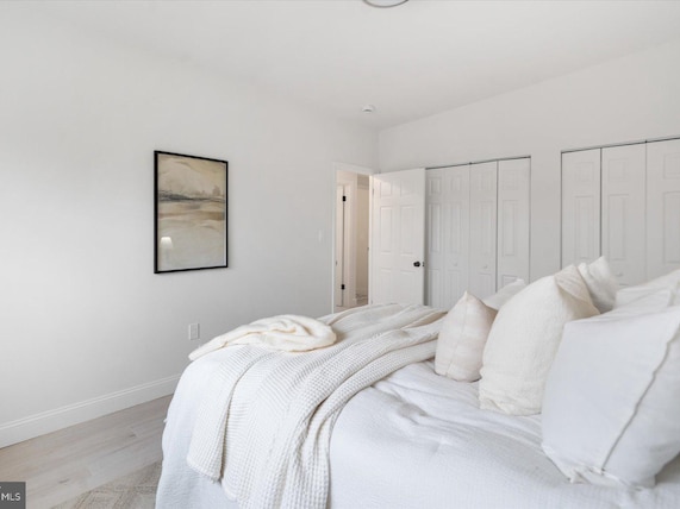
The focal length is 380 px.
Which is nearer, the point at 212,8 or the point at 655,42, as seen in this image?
the point at 212,8

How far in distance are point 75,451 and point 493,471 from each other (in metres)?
2.40

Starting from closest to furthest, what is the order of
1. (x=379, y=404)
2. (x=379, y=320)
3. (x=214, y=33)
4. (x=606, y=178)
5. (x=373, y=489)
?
(x=373, y=489)
(x=379, y=404)
(x=379, y=320)
(x=214, y=33)
(x=606, y=178)

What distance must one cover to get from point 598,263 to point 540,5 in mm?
1772

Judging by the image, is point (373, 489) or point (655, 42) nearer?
point (373, 489)

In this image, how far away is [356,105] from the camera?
401 centimetres

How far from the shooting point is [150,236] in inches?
111

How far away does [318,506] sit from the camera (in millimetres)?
1033

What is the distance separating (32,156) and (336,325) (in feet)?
7.01

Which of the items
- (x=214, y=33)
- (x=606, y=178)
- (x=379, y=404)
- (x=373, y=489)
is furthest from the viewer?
(x=606, y=178)

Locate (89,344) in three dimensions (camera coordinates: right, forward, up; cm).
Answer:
(-173, 255, -62)

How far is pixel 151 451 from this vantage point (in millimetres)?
2183

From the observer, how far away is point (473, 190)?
4160 mm

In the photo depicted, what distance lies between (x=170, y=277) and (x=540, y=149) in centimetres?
352

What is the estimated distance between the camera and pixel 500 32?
106 inches

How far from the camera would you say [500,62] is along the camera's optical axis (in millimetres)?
3149

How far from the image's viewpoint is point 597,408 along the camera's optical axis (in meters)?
0.81

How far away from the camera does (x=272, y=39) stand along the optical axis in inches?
106

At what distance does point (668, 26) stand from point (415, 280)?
294 cm

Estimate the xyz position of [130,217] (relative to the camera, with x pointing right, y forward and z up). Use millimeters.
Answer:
(-1532, 2711, 274)

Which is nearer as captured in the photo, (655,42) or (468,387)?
(468,387)

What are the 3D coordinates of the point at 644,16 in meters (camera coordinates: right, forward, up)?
(1.99, 2.57, 1.56)

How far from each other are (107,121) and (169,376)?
1.96 m
